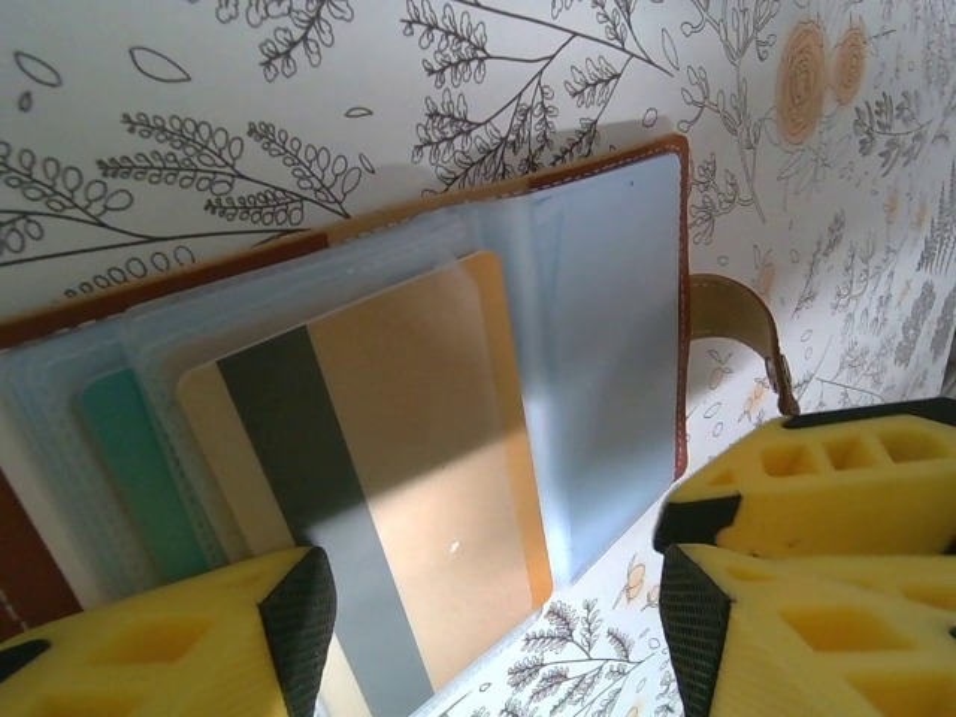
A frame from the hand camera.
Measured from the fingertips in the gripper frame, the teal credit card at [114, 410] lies 0.048 m left, 0.034 m up and 0.007 m back.
